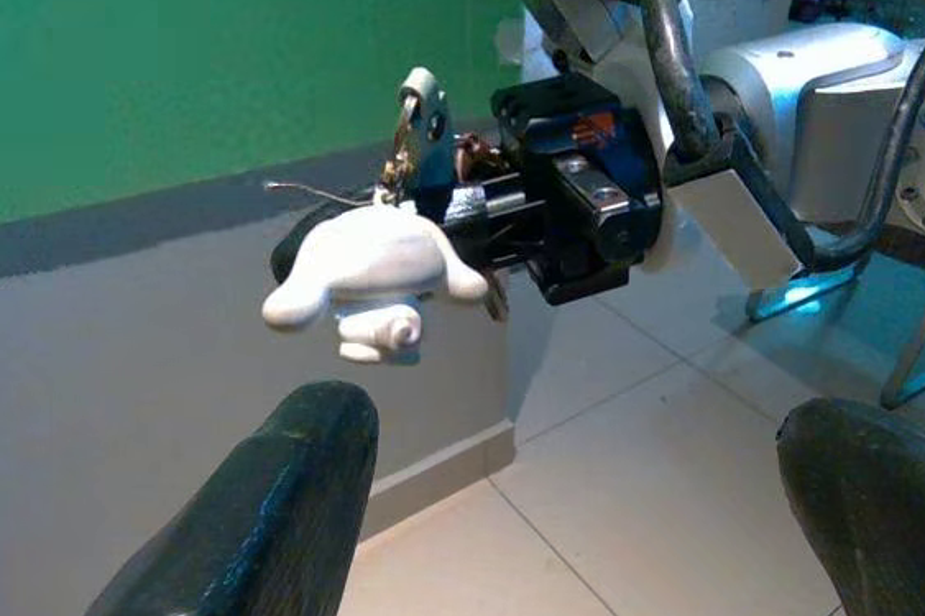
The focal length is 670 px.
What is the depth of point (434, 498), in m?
1.056
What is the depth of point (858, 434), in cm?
8.5
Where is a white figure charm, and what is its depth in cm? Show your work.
Pixel: (367, 263)
Edges: (311, 230), (418, 345)
Size in the image = √((418 - 311)² + (345 - 230)²) = 157 px
Real size ≈ 3.6 cm
Distance from the camera = focal length × real size / size in the image = 670 × 3.6 / 157 = 15.4 cm
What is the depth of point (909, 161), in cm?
18.8
